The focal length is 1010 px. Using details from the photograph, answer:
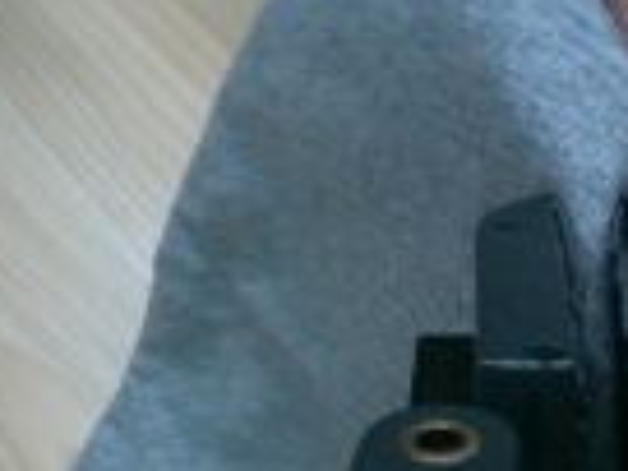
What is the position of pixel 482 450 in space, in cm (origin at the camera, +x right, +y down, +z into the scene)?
(1.2, 1.5, 6.9)

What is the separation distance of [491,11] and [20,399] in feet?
0.747

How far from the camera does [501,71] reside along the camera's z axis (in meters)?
0.123

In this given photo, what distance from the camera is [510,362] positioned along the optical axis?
7.7 cm

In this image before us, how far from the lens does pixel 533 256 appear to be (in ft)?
0.307

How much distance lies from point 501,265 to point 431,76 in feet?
0.155

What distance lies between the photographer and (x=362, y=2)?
14.4 centimetres

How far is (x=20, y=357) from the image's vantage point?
1.056 ft

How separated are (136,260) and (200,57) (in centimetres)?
9.5

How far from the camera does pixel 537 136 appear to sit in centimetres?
11.7

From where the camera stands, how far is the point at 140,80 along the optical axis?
0.390 m

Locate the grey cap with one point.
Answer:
(380, 196)

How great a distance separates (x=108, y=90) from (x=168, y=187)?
53mm

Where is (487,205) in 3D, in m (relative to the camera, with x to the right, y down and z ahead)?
(0.022, -0.004, 0.124)

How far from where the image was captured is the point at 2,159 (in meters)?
0.371
